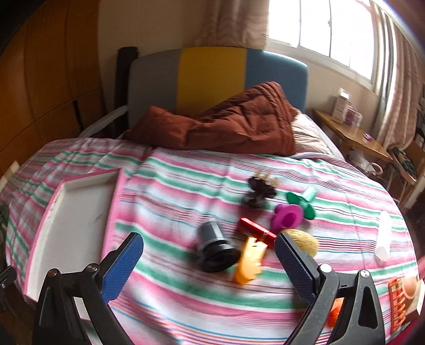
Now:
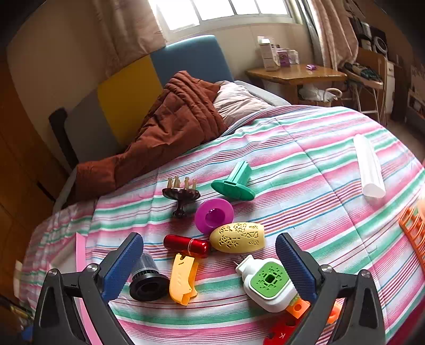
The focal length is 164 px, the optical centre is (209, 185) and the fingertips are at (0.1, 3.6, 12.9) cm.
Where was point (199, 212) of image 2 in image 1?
[279, 211]
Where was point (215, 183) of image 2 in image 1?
[290, 194]
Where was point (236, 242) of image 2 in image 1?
[301, 245]
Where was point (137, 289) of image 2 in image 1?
[210, 258]
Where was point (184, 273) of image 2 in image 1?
[257, 256]
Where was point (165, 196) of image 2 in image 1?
[247, 183]
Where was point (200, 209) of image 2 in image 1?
[280, 208]
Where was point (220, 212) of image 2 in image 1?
[292, 218]
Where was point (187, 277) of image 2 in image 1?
[259, 260]
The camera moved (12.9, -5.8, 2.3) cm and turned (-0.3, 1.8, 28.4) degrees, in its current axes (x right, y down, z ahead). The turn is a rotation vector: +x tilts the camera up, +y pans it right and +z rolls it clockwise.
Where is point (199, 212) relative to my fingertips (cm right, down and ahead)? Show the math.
Match in image 1: (279, 211)
Lens distortion: too large to triangulate
Depth ~ 22.1 cm
Right of the camera ~ -1.2 cm
Down from the camera ~ 3.7 cm
From the fingertips = (right, down, depth) - fingertips = (-1.2, 3.7, 22.1) - (0.1, 3.6, 12.9) = (-1.3, 0.1, 9.2) cm
If I closed now, would that point be between the fingertips? no
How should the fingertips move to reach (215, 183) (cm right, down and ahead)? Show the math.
Match in image 1: (290, 194)
Lens distortion: too large to triangulate
Depth ~ 26.9 cm
Right of the camera ~ 1.1 cm
Down from the camera ~ -0.2 cm
From the fingertips = (right, down, depth) - fingertips = (1.1, -0.2, 26.9) - (0.1, 3.6, 12.9) = (1.0, -3.8, 14.0) cm
If I closed now, would that point be between the fingertips? no
